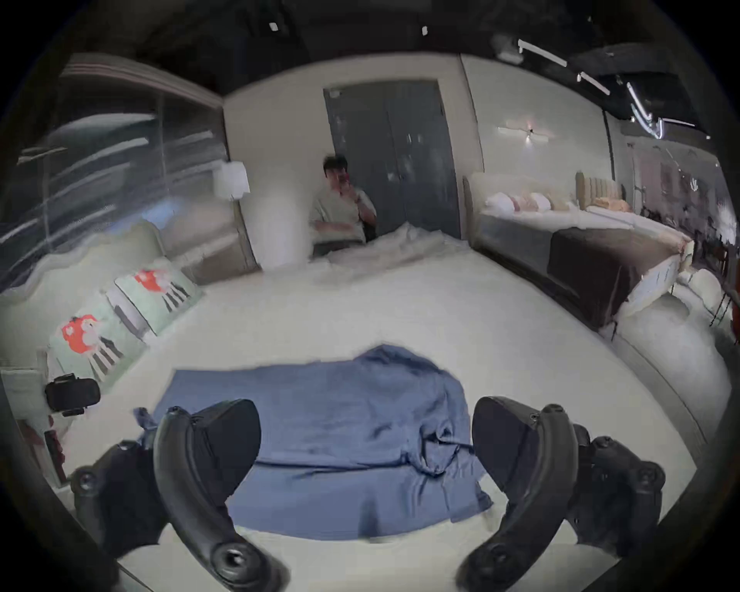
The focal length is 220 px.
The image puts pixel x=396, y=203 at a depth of 2.51 meters.
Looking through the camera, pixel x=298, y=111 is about 1.92 meters away.
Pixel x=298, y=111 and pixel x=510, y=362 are 3.05 meters apart.
